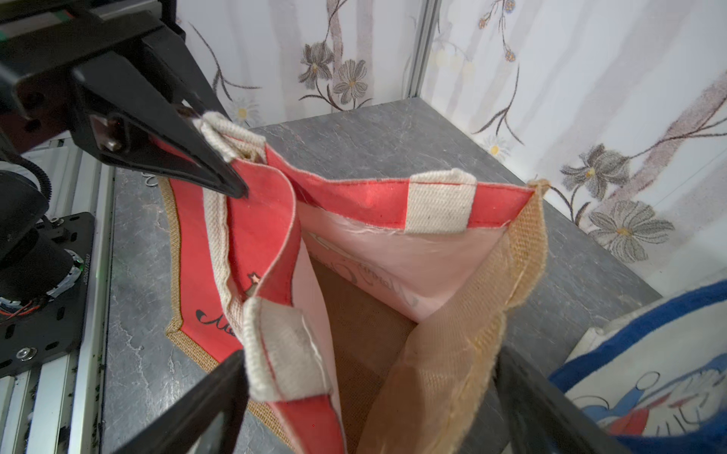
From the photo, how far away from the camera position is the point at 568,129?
0.484m

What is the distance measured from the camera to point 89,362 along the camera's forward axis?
0.272 m

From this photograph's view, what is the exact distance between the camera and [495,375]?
0.096 meters

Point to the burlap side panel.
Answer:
(465, 342)

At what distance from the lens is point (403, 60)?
0.702 m

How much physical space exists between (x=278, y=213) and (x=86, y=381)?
0.307 metres

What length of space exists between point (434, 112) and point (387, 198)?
0.637 m

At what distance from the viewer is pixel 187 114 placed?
13.8cm

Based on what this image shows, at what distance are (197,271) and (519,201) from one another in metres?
0.245

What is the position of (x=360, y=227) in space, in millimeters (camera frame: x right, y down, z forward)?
(-6, 4, 166)

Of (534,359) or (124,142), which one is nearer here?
(124,142)

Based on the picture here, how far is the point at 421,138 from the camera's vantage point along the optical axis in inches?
24.26

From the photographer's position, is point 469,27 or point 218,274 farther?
point 469,27

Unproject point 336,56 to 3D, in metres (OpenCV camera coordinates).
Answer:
(-0.079, -0.368, 0.615)

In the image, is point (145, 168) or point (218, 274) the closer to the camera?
point (145, 168)

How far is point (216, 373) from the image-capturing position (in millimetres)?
80

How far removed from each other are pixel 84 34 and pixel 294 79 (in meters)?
0.552

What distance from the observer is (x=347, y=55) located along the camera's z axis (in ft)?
2.050
